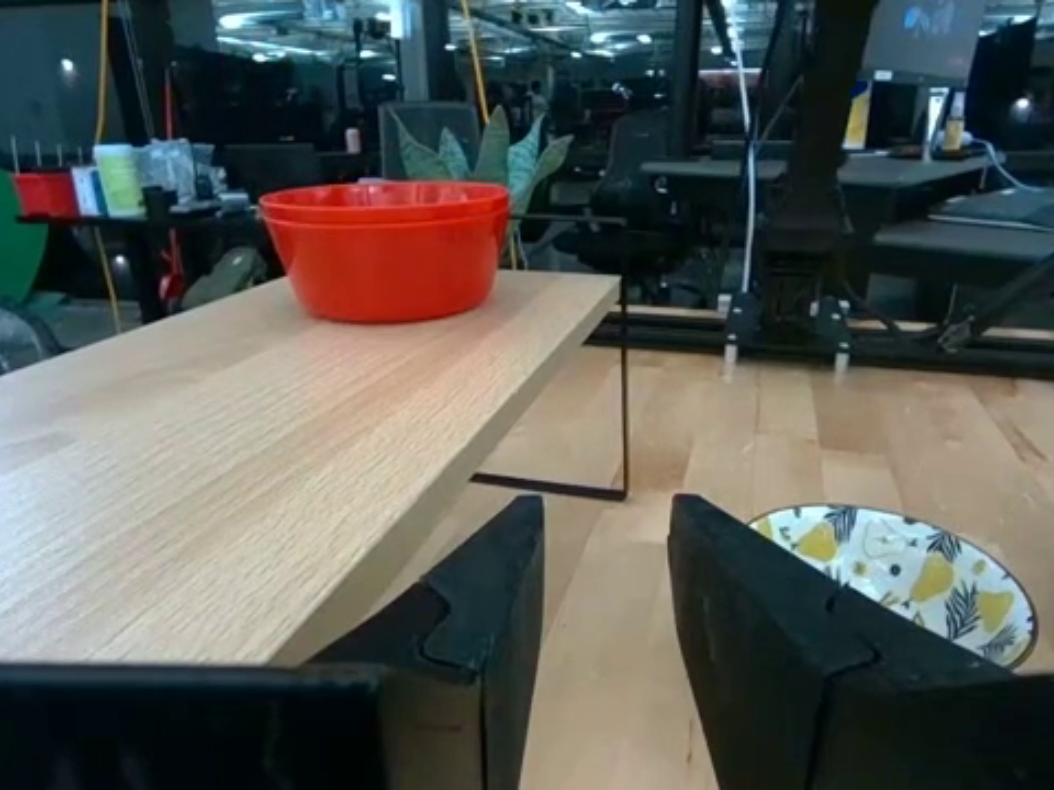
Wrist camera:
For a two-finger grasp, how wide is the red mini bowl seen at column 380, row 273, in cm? Around 4.5 centimetres, I'd say.
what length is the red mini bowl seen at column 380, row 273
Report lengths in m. around 0.102 metres
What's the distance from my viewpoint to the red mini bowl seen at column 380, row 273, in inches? The red mini bowl seen at column 380, row 273 sits about 12.7 inches away.
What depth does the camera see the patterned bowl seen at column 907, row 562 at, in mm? The depth is 344 millimetres.
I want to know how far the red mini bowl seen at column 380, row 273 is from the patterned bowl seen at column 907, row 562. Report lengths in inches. Approximately 11.3 inches.
